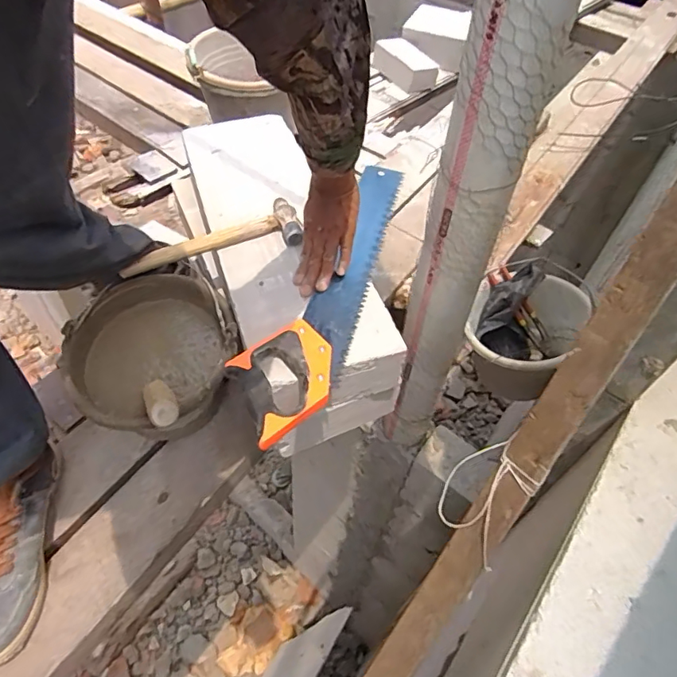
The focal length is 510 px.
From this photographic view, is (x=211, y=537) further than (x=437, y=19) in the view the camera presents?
Yes

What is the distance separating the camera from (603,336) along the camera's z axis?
0.936 ft

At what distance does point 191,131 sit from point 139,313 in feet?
1.360

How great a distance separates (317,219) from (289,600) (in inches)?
81.48

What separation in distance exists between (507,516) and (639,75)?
6.317 feet

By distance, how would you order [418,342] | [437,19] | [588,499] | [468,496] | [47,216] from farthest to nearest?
[437,19] > [468,496] > [418,342] > [47,216] > [588,499]

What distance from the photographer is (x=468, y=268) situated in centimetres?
62.6

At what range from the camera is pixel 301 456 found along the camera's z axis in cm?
143.6

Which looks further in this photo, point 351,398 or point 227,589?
point 227,589

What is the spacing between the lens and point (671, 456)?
363 mm

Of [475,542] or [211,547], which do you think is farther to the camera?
[211,547]

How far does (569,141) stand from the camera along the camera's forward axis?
133.0 cm

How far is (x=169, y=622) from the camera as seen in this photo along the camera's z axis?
87.70 inches

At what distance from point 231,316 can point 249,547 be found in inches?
76.94

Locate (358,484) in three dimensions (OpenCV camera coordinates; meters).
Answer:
(0.046, 0.351, 1.261)

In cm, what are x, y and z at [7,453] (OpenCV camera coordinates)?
(-40.4, 14.0, 61.9)

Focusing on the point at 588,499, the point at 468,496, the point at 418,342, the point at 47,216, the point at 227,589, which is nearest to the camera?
the point at 588,499

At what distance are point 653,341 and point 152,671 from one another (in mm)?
2445

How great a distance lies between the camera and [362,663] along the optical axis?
7.656 feet

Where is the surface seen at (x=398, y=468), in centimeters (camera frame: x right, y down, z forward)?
(12.1, 26.3, 105.6)

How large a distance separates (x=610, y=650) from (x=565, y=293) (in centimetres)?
80.2

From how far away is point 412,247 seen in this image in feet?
3.414

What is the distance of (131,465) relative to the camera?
30.02 inches
